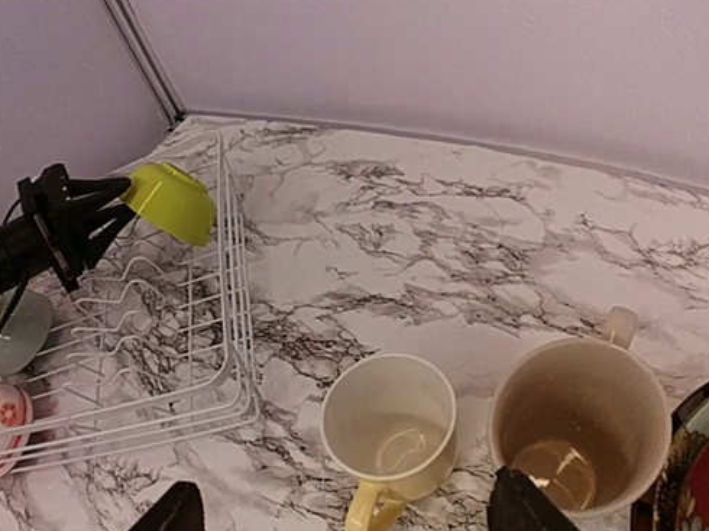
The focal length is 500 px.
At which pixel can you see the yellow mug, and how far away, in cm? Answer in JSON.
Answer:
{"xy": [388, 434], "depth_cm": 35.3}

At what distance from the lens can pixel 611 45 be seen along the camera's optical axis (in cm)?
40.1

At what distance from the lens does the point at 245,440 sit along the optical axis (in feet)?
1.305

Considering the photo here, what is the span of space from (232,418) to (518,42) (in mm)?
454

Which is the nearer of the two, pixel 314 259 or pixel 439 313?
pixel 439 313

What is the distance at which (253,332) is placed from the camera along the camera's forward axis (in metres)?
0.470

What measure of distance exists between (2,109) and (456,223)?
0.646 metres

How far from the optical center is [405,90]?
22.78 inches

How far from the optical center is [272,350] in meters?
0.451

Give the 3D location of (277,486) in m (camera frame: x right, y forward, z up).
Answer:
(-0.060, 0.366, -0.176)

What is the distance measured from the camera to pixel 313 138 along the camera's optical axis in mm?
652

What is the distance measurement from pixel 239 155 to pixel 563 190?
427mm

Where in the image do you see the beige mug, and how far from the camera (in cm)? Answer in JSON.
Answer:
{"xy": [579, 424], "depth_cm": 28.8}

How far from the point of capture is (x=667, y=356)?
34.8 cm

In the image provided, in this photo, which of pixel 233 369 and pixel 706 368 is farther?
pixel 233 369

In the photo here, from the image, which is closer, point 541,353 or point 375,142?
point 541,353

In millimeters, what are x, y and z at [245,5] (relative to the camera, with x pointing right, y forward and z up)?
(-142, 587, 344)

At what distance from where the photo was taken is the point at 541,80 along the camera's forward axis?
1.555 feet

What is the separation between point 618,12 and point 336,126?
39.6 centimetres
